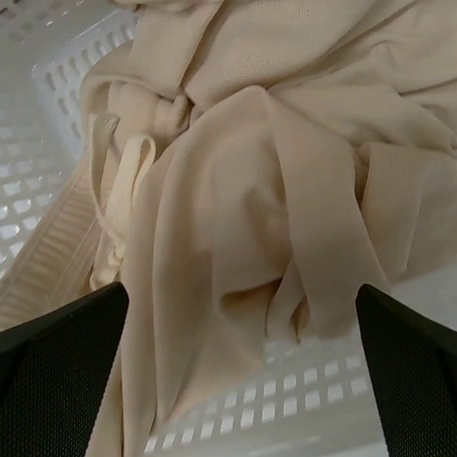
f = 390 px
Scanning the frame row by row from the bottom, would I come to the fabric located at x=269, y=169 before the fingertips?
no
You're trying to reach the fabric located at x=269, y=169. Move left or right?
right
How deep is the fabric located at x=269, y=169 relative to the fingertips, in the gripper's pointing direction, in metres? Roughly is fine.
around 0.05 m
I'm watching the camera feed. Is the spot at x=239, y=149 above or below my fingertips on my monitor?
above
